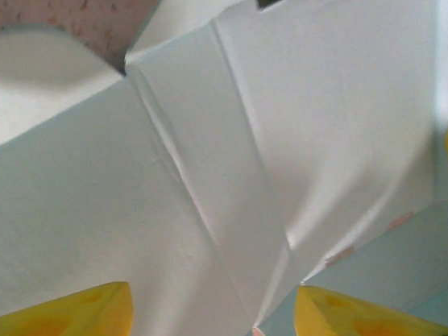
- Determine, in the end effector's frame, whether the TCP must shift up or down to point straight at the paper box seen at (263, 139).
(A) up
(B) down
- A
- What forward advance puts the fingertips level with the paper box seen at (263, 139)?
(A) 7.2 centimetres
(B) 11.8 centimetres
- A
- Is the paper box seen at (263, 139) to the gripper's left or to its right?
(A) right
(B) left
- A
